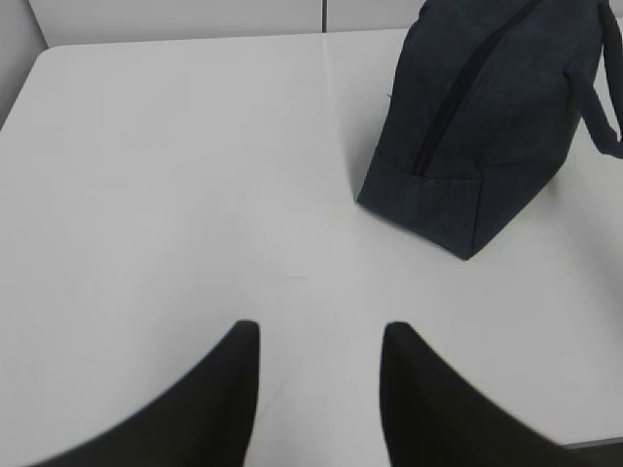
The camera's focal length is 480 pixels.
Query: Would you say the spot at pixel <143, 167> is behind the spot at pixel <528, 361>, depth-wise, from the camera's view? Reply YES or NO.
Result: YES
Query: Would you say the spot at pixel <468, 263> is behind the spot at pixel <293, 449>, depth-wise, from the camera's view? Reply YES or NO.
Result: YES
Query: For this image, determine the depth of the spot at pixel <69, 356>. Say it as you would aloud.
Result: three hundred seventy-five millimetres
